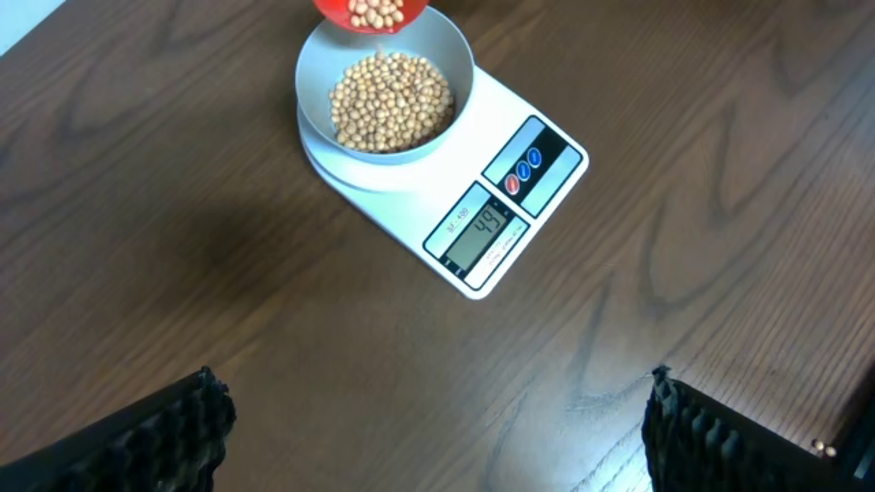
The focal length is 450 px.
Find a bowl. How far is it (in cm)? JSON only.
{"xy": [335, 48], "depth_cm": 32.0}
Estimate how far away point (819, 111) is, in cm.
38.6
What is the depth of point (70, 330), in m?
0.340
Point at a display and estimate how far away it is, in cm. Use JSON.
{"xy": [487, 223], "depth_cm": 34.2}
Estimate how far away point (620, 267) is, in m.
0.354
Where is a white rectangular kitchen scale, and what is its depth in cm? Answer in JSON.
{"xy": [462, 204], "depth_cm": 34.1}
